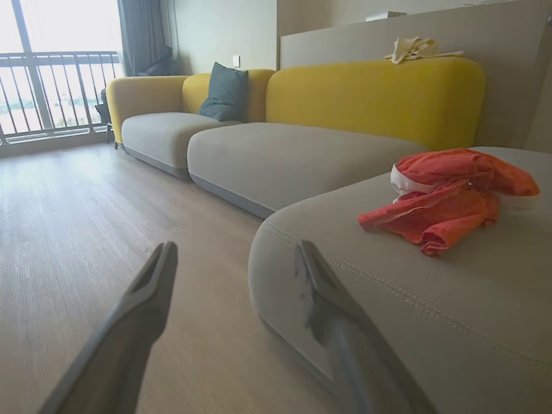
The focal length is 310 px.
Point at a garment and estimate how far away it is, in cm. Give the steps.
Location: (457, 183)
Endpoints: (381, 228), (506, 162)
Apparent size = √((506 − 381)² + (228 − 162)²) = 141 px
Real size ≈ 21.4 cm
Distance from the camera = focal length × real size ÷ apparent size = 310 × 21.4 ÷ 141 = 47.0 cm
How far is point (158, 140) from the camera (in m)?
2.055
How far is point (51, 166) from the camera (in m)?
2.546
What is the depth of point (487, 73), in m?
1.221
